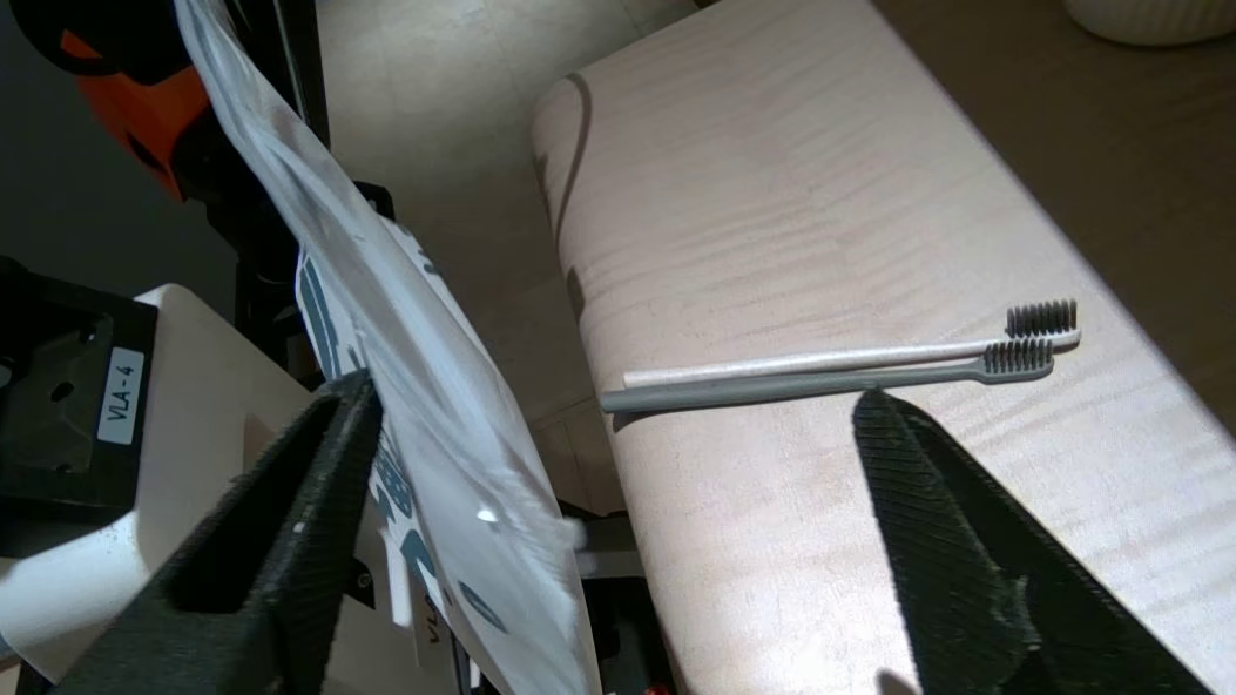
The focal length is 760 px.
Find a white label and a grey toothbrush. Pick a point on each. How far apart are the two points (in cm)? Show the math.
White label: pixel (123, 377), depth: about 26.6 cm
Grey toothbrush: pixel (1015, 359), depth: about 29.0 cm
Offset in the image plane: about 32.8 cm
Depth offset = 29.0 - 26.6 = 2.4 cm
Straight-line distance = sqrt(offset in the image plane^2 + depth offset^2) = sqrt(32.8^2 + 2.4^2) = 32.9 cm
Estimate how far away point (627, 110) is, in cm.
44.8
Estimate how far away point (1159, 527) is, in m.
0.253
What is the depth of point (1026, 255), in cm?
31.4
